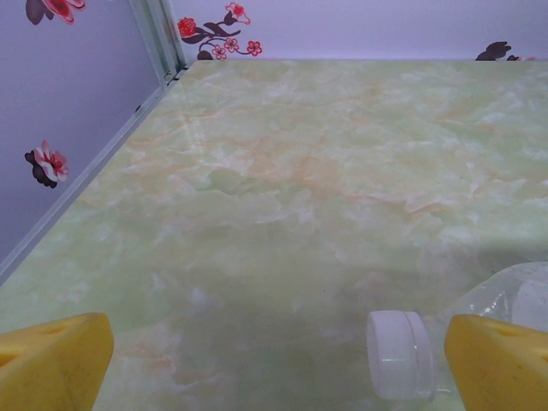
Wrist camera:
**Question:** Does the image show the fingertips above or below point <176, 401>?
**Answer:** In the image, the fingertips are above point <176, 401>.

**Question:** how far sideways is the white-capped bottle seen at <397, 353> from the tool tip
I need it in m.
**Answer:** Close to 0.042 m to the right.

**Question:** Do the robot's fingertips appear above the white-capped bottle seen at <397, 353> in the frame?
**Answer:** Yes.

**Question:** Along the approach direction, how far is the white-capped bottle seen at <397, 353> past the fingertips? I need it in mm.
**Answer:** About 10 mm, forward only.

